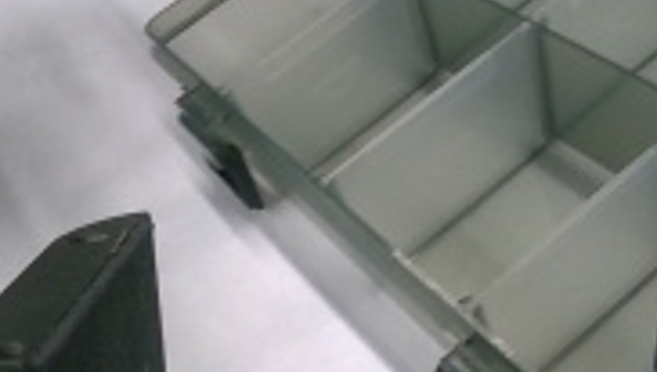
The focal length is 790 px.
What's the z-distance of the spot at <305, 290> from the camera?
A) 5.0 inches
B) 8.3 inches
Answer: B
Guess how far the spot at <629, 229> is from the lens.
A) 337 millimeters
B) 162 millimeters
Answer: B
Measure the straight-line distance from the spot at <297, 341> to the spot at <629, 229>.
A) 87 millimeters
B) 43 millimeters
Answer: A
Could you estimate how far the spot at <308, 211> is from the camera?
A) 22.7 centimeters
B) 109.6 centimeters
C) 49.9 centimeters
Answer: A
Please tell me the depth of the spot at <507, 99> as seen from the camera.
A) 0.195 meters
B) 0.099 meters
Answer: A
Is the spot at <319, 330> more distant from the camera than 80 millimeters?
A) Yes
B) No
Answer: A
